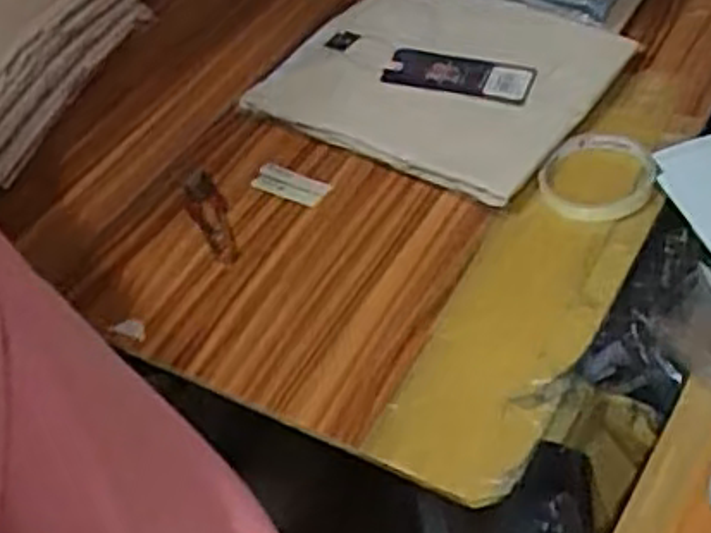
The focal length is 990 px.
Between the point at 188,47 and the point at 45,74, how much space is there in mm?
123

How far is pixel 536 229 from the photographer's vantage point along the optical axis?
69.0 cm

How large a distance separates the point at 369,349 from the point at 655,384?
25.4cm

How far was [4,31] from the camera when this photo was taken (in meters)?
0.844

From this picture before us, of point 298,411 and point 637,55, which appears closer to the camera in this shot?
point 298,411

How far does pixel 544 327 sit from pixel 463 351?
0.054 m

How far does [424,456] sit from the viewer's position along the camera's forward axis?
575 mm

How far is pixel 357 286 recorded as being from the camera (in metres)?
0.688

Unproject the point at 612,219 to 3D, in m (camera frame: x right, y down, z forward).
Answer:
(0.181, -0.033, 0.685)

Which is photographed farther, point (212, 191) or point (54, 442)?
point (212, 191)

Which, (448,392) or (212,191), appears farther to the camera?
(212,191)

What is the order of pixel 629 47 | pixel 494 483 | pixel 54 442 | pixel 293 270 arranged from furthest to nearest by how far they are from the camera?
1. pixel 629 47
2. pixel 293 270
3. pixel 494 483
4. pixel 54 442

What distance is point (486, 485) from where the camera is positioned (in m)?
0.560

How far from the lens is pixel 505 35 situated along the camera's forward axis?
0.868 m

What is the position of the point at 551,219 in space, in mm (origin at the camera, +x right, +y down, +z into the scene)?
(140, -34, 694)

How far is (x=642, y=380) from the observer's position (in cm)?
75.8

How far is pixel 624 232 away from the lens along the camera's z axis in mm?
675

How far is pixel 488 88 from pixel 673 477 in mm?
344

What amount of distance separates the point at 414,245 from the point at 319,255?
0.227 feet

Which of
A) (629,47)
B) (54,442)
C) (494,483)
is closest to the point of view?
(54,442)

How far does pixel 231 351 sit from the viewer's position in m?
0.670

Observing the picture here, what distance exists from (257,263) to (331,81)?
0.183 meters

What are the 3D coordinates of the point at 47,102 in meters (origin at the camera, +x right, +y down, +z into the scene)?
(-0.265, -0.143, 0.864)
